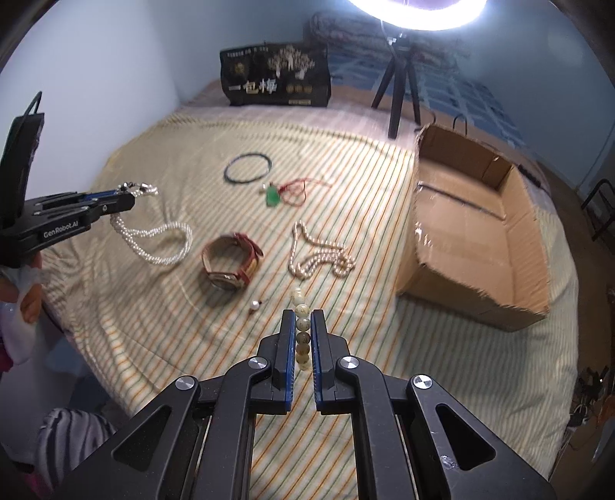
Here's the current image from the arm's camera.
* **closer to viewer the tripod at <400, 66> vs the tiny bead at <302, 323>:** The tiny bead
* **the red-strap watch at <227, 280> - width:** 0.058 metres
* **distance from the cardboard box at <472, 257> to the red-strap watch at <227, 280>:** 0.269 metres
